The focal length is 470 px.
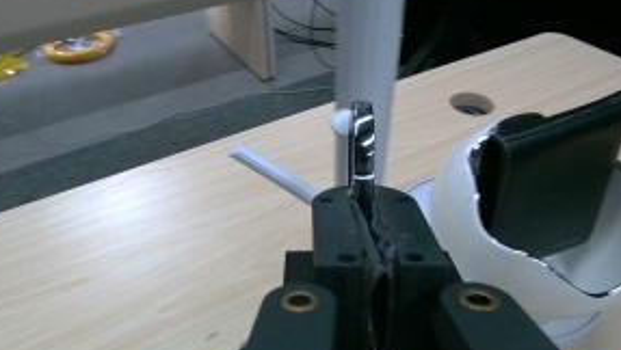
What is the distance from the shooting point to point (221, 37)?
266.7 cm

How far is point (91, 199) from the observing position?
398 millimetres

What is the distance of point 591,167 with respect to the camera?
0.900ft

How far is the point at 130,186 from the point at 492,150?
302 millimetres

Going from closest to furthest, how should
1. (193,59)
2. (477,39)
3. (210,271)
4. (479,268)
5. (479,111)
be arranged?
(479,268) < (210,271) < (479,111) < (477,39) < (193,59)

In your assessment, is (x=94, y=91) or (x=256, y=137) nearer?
(x=256, y=137)

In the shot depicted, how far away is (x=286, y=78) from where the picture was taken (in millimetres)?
2374

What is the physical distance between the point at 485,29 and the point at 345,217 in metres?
1.936

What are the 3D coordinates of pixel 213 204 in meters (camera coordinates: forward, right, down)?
(0.397, -0.082, 0.025)

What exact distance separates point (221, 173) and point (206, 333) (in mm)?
160

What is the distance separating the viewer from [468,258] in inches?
10.39

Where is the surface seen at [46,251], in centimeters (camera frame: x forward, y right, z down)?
(35.6, -19.9, 5.8)

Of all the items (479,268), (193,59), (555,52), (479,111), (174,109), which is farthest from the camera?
(193,59)

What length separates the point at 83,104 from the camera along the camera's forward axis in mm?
2183

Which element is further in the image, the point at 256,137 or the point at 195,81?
the point at 195,81

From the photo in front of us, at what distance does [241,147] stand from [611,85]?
22.08 inches

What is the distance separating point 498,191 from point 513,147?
27mm

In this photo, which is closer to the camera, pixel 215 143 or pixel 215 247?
pixel 215 247

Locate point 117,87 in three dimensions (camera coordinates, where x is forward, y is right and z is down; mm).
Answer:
(2302, -928, -422)

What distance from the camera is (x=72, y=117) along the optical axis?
2.102 m

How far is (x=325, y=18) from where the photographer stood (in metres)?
2.603

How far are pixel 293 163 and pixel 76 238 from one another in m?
0.192

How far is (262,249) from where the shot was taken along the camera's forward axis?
0.360 meters
